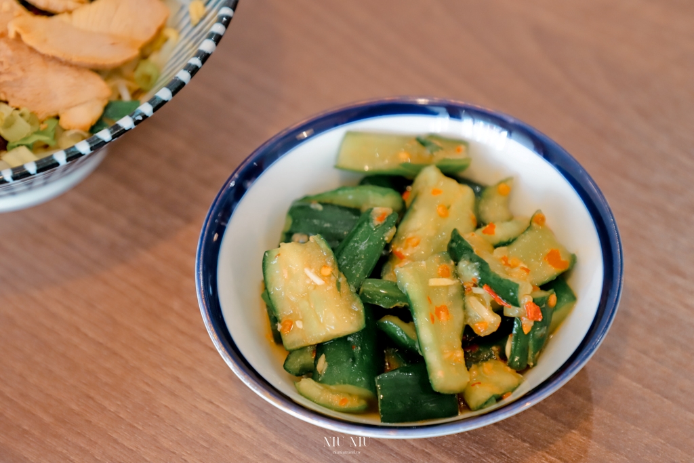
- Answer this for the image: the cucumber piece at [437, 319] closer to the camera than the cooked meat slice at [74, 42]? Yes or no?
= yes
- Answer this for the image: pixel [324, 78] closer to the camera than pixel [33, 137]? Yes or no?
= no
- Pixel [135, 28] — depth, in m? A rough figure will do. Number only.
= 0.26
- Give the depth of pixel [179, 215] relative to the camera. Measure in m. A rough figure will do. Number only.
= 0.25
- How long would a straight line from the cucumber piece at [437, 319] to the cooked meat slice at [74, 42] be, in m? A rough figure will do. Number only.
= 0.16
